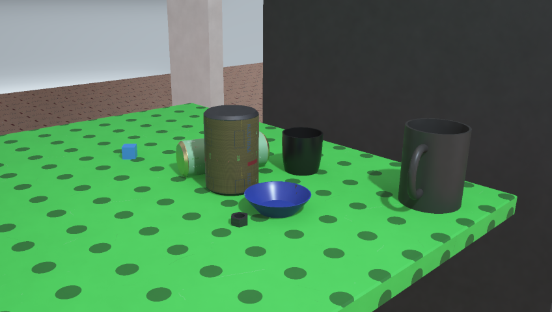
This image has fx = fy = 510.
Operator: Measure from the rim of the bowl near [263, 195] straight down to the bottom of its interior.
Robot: 2.0 cm.
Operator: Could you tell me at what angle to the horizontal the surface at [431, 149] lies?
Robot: 90°.
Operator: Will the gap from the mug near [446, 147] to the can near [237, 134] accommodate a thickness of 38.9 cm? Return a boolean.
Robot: False
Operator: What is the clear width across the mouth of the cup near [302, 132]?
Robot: 5.7 cm.
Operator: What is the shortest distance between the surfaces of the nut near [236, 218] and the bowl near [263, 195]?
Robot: 1.3 cm.
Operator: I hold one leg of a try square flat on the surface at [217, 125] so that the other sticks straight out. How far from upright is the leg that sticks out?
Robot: 90°.
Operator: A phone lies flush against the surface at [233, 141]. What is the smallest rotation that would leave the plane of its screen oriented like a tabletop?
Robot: 90°.
